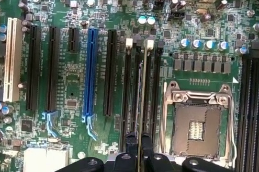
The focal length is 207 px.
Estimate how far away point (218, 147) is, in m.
0.22
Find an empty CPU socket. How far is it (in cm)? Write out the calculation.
Pixel: (199, 122)
Opposite edges: (174, 128), (219, 132)
Size in the image = sqrt((219 - 174)^2 + (132 - 128)^2) = 45 px
True size: about 4.8 cm
Distance = focal length * true size / size in the image = 207 * 4.8 / 45 = 22.1 cm
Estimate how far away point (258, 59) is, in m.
0.20
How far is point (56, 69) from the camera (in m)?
0.22
